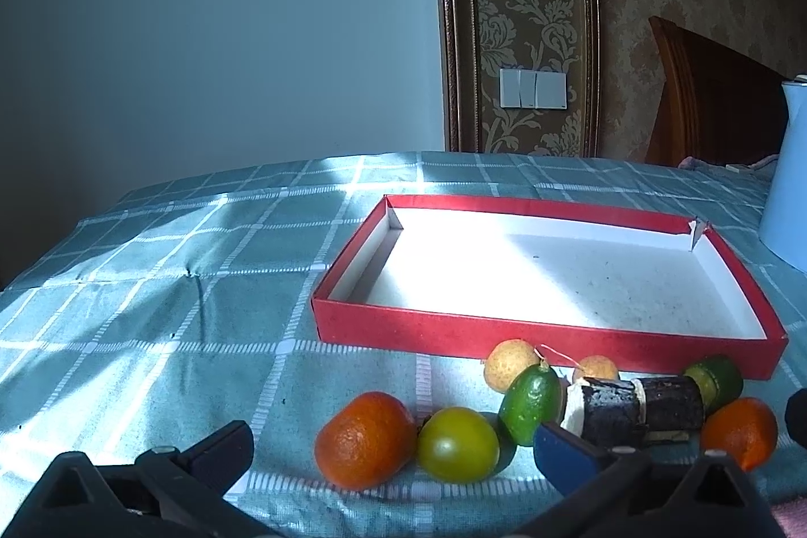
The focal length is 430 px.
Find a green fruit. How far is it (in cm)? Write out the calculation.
Position in the image: (457, 444)
Edges: (417, 441), (500, 448)
Size in the image = √((500 − 417)² + (448 − 441)²) = 83 px
Physical size ≈ 3.6 cm
Depth = focal length × physical size / size in the image = 430 × 3.6 / 83 = 18.7 cm
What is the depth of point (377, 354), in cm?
26.1
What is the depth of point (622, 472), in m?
0.082
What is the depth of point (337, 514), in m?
0.170
